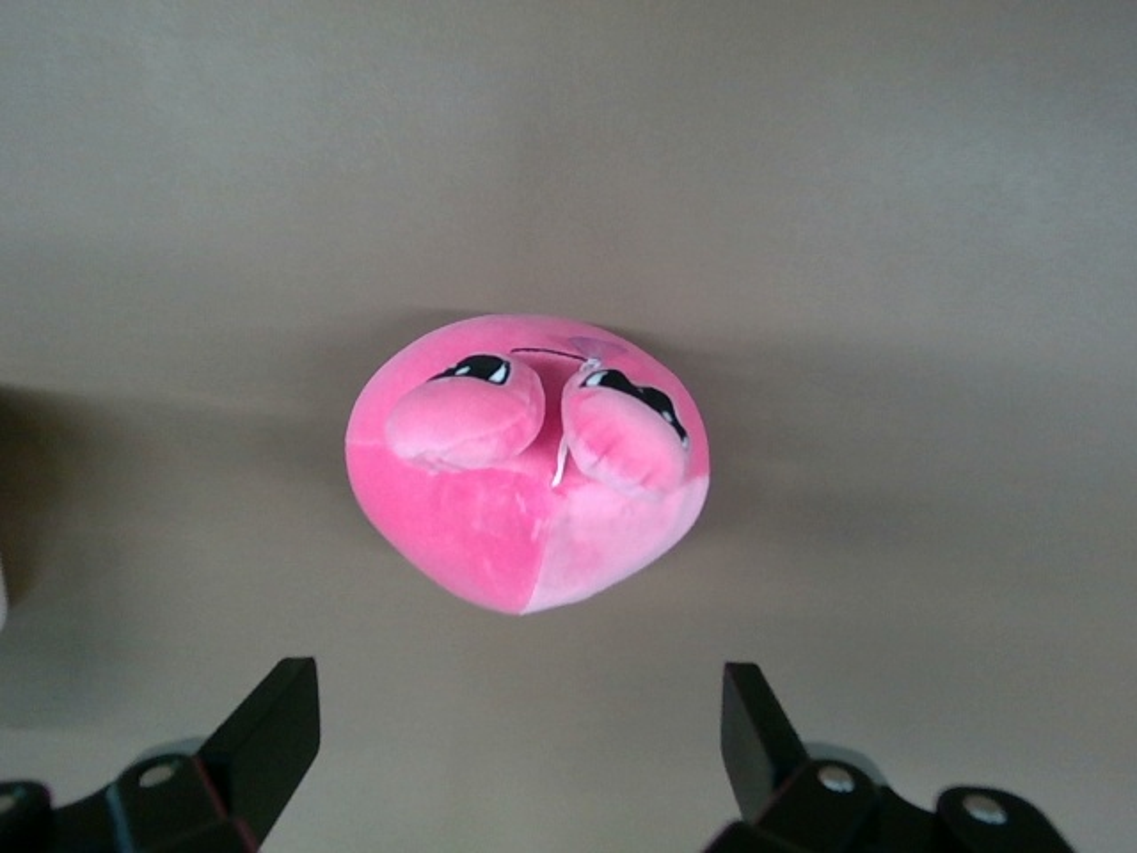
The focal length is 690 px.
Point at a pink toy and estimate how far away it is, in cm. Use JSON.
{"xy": [491, 496], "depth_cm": 28.9}
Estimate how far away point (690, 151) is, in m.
0.38
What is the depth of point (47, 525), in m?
0.44
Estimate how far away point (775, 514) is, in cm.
44.7
